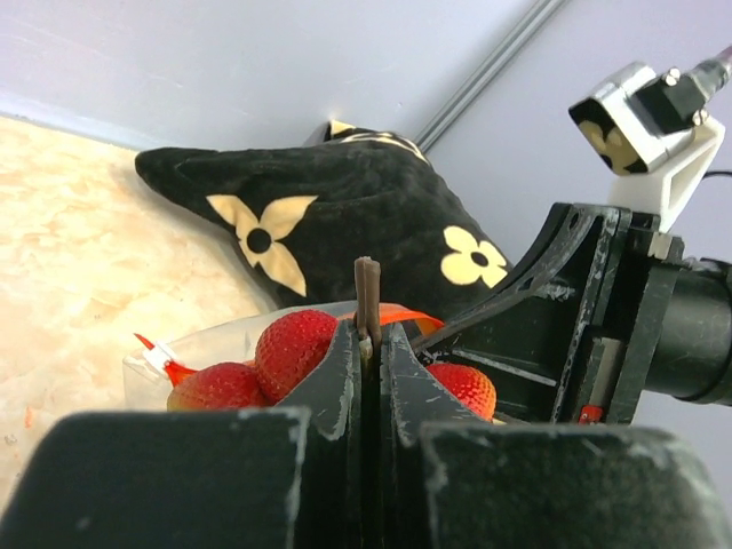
Is it point (374, 271) or point (244, 283) that's farther from the camera?
1: point (374, 271)
2: point (244, 283)
Answer: 2
Is it point (571, 89) or point (307, 483) that's farther from the camera?
1: point (307, 483)
2: point (571, 89)
Answer: 2
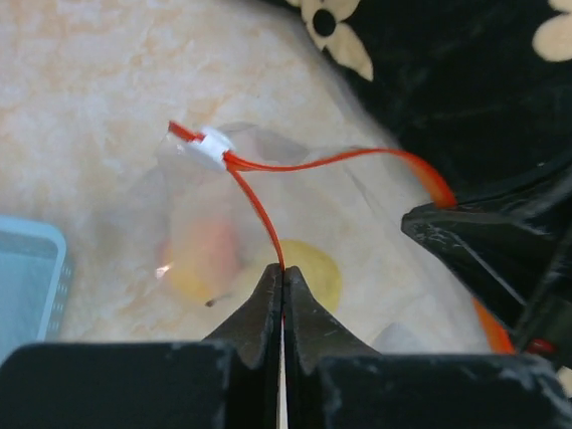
Is it point (77, 368) or point (6, 101) that's farther from the camera?
1: point (6, 101)
2: point (77, 368)
Answer: 1
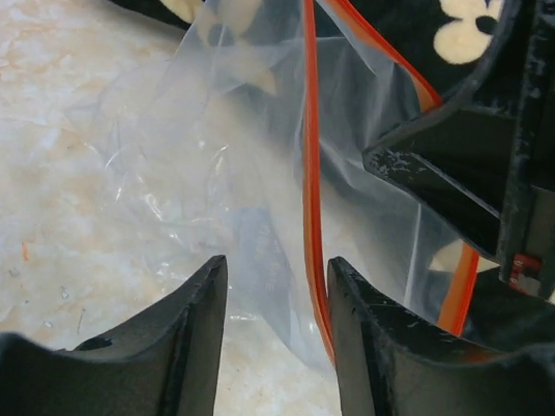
Is it point (390, 175) or point (167, 323) that's farther from the camera?
1: point (167, 323)
2: point (390, 175)
Answer: 2
